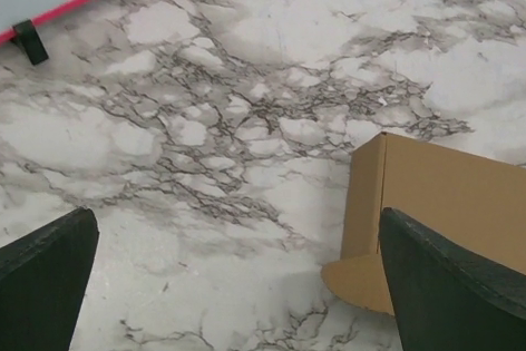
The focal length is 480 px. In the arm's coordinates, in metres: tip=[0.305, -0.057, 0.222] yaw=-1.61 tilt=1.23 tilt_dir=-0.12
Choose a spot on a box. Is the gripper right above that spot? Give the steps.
Box: at (506, 210)
Spot straight below the gripper: (174, 283)
Error right in the picture ≈ 0.239 m
Error up in the picture ≈ 0.054 m
Picture right, in the arm's axes = (cos(yaw), sin(yaw)) = (cos(-1.61), sin(-1.61)) = (-0.039, -0.999)
Picture up, in the arm's axes = (-sin(yaw), cos(yaw)) = (0.999, -0.039)
Move = error right * picture right + error up * picture up = 0.239 * (-0.039, -0.999) + 0.054 * (0.999, -0.039) = (0.045, -0.241) m
Goal = tip + move = (0.305, -0.057) + (0.045, -0.241) = (0.350, -0.298) m
Length of the move = sqrt(0.045^2 + (-0.241)^2) = 0.245 m
Lined up (within 0.02 m)? 0.245 >= 0.02, so no
